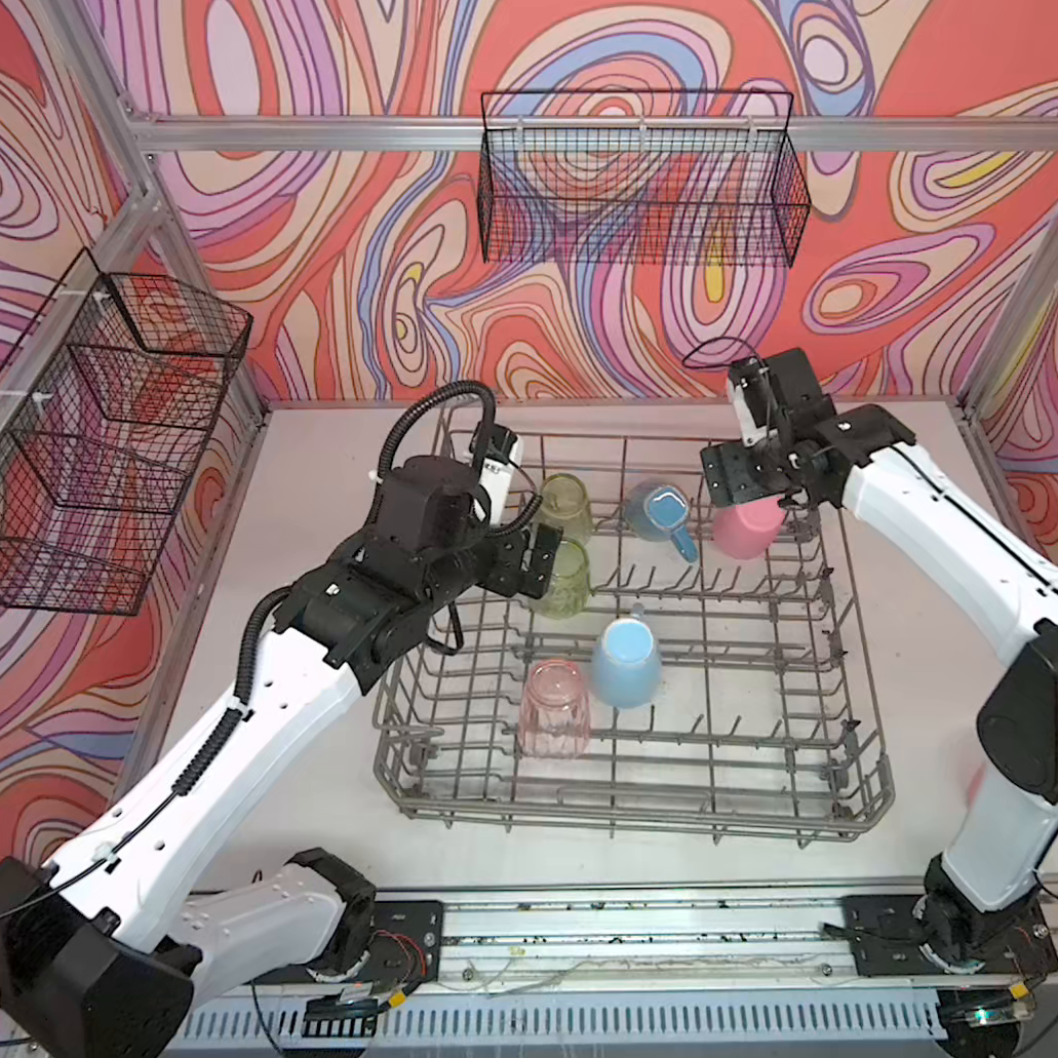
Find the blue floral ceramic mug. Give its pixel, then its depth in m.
(654, 511), 0.898 m
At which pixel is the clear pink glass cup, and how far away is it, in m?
(555, 703), 0.784 m
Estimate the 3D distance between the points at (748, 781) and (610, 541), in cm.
34.5
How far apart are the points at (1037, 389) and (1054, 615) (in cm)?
77.9
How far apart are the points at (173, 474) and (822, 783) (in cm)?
75.7
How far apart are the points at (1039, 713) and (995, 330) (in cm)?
89.2
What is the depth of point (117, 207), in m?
0.92
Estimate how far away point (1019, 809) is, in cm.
55.2
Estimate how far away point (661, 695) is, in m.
0.92
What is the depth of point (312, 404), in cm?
127.1
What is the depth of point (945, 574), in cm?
54.5
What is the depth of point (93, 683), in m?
0.86
